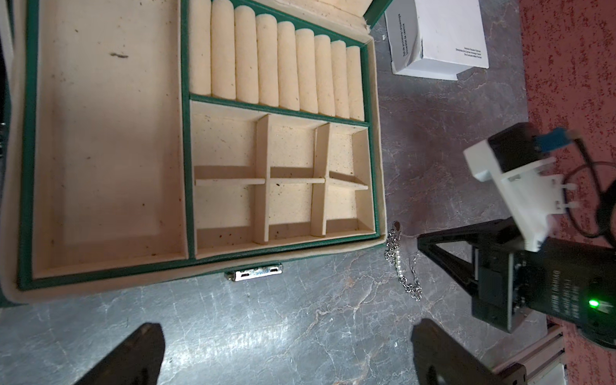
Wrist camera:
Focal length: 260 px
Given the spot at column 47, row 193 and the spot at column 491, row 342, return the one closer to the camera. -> spot at column 47, row 193
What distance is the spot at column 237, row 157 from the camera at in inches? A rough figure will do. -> 7
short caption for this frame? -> Robot gripper beside an open jewelry box
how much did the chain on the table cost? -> Can't tell from the photo
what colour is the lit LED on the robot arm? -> Green
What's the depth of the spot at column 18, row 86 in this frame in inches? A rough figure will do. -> 4
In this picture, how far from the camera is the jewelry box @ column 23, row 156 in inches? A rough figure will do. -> 4
